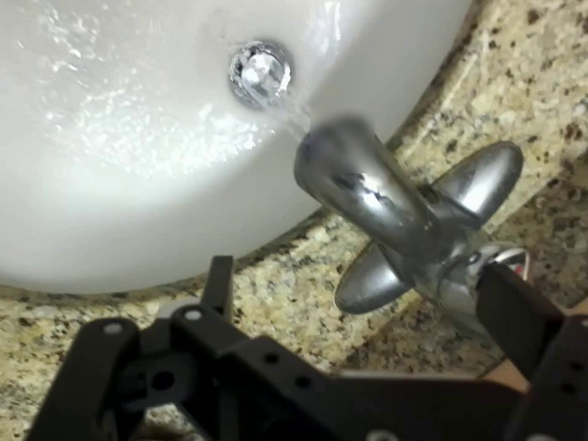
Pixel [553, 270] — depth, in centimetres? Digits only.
29.7
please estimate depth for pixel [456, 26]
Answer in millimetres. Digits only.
276
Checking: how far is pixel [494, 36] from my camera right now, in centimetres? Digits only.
26.5
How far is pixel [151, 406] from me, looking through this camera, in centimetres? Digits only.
11.2
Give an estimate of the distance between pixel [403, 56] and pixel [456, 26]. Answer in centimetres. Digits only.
4.6
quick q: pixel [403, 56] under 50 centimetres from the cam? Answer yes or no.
yes
